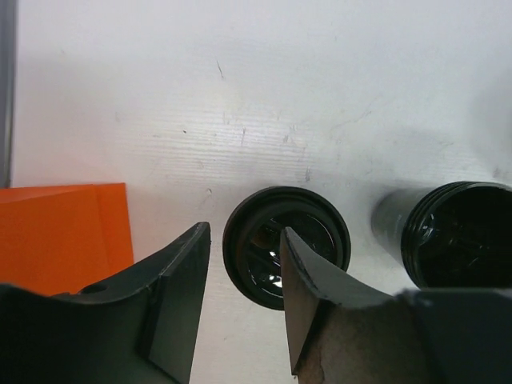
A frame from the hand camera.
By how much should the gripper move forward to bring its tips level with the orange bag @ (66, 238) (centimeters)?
2.5 cm.
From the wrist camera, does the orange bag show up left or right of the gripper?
Left.
